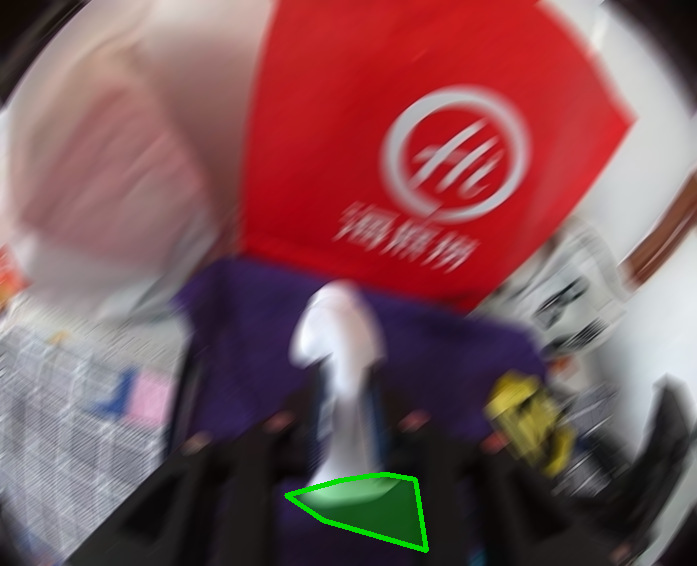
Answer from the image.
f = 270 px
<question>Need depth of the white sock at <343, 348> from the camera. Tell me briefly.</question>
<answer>About 0.11 metres from the camera.</answer>
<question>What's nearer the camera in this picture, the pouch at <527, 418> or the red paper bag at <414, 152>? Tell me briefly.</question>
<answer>The red paper bag, I think.</answer>
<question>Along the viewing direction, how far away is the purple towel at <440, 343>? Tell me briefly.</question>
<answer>I'd estimate 0.24 metres.</answer>
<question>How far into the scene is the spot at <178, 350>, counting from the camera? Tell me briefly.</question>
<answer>It's about 0.17 metres away.</answer>
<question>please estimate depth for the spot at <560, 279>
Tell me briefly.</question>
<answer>About 0.22 metres from the camera.</answer>
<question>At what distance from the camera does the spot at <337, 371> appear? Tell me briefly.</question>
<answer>Looks like 0.11 metres.</answer>
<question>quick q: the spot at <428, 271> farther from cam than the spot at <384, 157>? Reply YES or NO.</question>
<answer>YES</answer>
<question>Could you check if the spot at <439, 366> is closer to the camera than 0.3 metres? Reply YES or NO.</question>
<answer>YES</answer>
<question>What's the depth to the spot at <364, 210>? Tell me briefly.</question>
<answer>Close to 0.16 metres.</answer>
